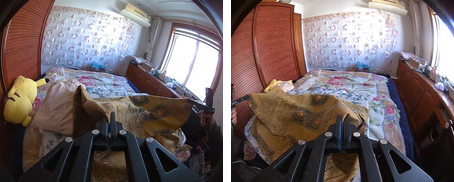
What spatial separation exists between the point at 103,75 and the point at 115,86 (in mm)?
321

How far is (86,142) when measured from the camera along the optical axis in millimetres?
62

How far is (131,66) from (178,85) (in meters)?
1.290

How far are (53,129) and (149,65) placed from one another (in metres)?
2.111

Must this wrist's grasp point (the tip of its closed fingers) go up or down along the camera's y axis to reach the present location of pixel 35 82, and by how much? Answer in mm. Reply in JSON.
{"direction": "up", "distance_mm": 129}

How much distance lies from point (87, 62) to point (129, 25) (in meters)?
1.417

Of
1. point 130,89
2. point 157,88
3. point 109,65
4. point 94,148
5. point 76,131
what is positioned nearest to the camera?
point 94,148

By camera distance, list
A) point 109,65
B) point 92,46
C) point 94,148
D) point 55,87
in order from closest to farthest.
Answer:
point 94,148 < point 55,87 < point 92,46 < point 109,65

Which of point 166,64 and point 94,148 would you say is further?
point 166,64

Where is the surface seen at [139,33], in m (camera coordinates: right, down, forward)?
(0.823, -1.643, 1.786)

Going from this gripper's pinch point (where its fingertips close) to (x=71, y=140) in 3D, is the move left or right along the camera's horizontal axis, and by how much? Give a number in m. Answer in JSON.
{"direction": "left", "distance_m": 0.034}

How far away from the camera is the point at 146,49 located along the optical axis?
2.054m

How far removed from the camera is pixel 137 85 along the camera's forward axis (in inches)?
77.95

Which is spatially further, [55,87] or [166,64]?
[166,64]

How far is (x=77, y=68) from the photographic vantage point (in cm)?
184.8

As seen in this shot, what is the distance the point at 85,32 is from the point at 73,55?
0.574 metres

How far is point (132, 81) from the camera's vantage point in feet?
6.992

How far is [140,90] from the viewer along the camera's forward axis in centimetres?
188.2

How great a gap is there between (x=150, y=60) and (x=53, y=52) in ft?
7.814

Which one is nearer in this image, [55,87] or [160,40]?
[55,87]

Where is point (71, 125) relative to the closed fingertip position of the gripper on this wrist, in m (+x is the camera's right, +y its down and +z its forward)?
(-0.111, 0.054, 0.090)

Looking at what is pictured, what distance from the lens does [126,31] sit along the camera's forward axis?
168.0cm

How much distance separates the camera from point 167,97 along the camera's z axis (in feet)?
4.122

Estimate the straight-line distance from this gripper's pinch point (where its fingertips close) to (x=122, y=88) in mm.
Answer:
1079

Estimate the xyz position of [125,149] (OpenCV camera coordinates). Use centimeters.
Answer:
(1.4, 4.8, 6.3)

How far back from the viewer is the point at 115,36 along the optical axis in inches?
66.84

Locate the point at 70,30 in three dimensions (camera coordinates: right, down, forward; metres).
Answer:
(-0.821, -1.323, 1.300)
